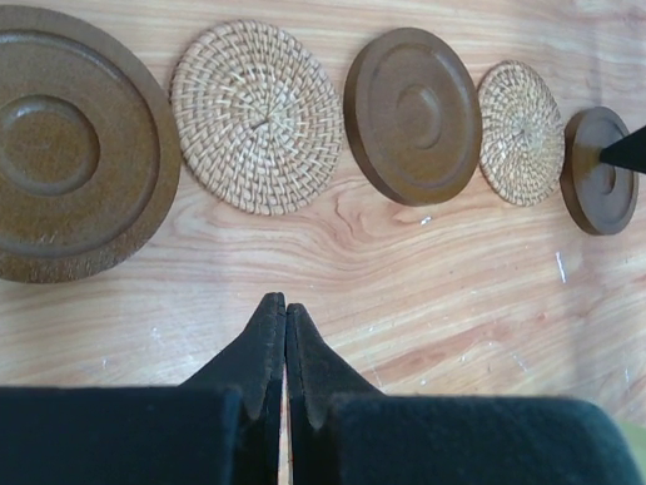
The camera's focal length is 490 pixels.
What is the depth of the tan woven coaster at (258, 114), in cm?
24.4
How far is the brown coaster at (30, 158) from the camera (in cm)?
19.2
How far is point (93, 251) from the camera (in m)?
0.20
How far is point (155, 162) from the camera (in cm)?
21.6
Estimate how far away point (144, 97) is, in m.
0.21
